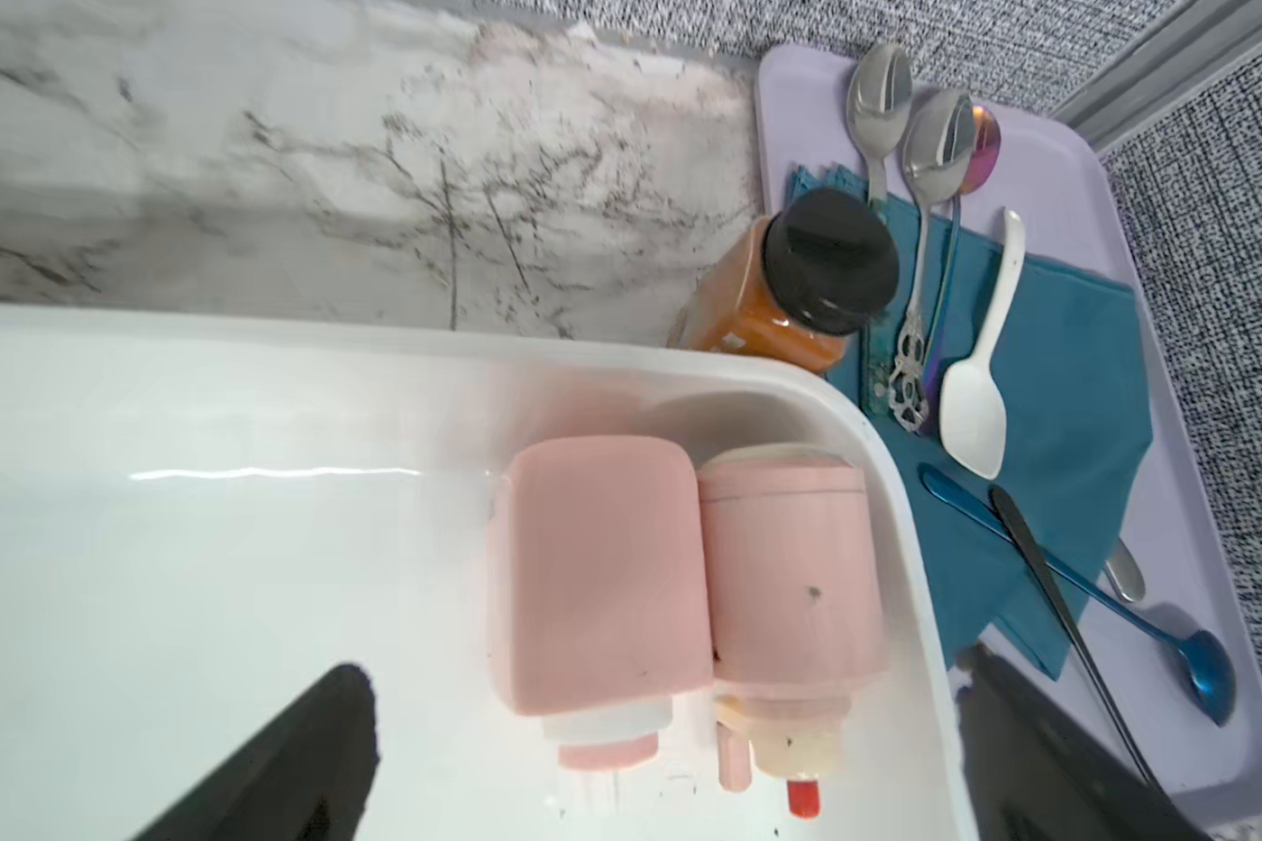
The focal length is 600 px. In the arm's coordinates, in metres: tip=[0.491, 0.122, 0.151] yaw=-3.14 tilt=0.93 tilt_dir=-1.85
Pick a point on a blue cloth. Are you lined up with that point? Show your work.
Blue cloth: pixel (1069, 355)
Spot straight below the gripper: (583, 683)
Gap right in the picture ≈ 0.293 m
Gap up in the picture ≈ 0.156 m
Picture right, in the arm's axes = (cos(yaw), sin(yaw)) = (cos(-3.14), sin(-3.14)) = (-1.000, -0.002)
Picture up, in the arm's axes = (-sin(yaw), cos(yaw)) = (0.002, -1.000)
Move = gap right * picture right + gap up * picture up = 0.293 * (-1.000, -0.002) + 0.156 * (0.002, -1.000) = (-0.293, -0.157) m
Goal = tip + move = (0.491, 0.122) + (-0.293, -0.157) = (0.198, -0.035) m
Length of the move = sqrt((-0.293)^2 + (-0.157)^2) = 0.332 m
Lined up (within 0.02 m)? 0.332 >= 0.02, so no
